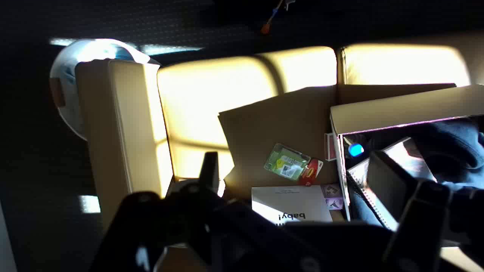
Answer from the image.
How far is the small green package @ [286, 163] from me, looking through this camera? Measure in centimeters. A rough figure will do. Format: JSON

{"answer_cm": 90}

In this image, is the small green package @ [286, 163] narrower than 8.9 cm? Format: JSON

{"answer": false}

